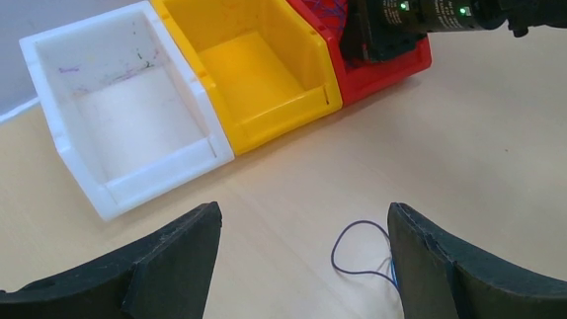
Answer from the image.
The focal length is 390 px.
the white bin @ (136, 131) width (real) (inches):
4.7
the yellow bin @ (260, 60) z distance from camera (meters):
0.451
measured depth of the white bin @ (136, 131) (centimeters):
39.1
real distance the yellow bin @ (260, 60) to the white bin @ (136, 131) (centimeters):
15.8
